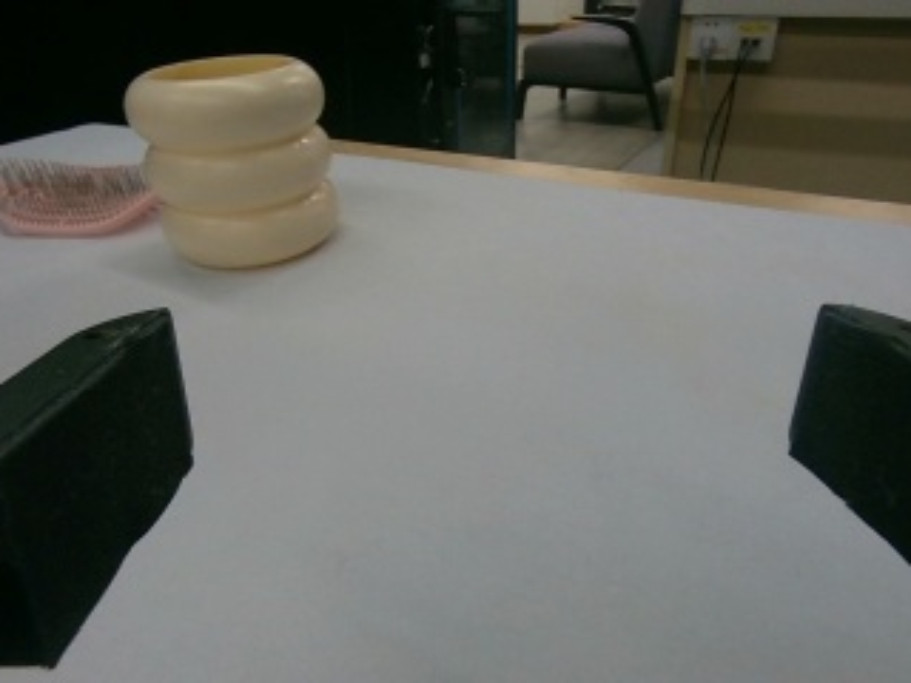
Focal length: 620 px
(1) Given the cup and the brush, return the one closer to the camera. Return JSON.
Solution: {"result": "cup"}
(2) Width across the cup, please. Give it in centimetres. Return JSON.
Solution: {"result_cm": 10.1}
